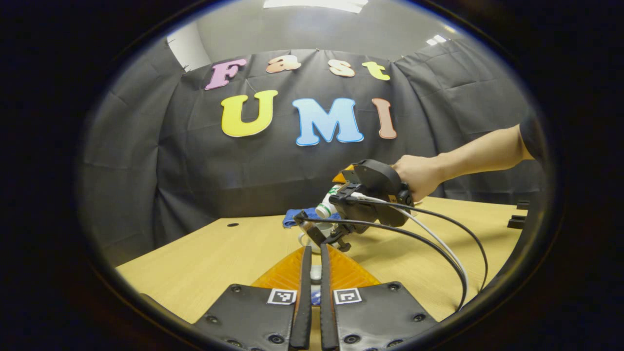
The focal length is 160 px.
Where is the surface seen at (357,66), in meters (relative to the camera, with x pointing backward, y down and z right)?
(-0.837, -0.954, 0.338)

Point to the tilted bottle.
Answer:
(324, 209)

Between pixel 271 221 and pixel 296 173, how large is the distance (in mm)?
287

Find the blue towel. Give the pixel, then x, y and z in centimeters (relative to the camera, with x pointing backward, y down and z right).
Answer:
(288, 219), at (-58.5, 18.3, -9.2)

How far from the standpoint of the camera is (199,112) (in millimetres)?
683

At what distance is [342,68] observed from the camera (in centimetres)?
81.8

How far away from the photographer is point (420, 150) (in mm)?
799

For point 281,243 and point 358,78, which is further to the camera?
point 358,78

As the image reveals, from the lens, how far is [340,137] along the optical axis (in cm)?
78.1

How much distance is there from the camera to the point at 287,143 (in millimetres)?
758

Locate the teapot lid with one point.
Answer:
(316, 274)

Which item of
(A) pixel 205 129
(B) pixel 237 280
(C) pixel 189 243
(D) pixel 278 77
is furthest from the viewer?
(D) pixel 278 77

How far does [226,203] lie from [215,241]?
36.8 cm

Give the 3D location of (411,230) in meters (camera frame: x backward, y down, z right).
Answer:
(-0.361, 0.172, 0.288)

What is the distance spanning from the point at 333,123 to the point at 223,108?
0.643 metres

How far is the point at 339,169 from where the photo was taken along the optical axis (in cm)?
78.2

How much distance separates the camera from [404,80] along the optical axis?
82.3 cm

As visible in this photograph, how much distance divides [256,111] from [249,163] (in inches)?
13.10

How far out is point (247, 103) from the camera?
741mm

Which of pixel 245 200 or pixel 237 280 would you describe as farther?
pixel 245 200
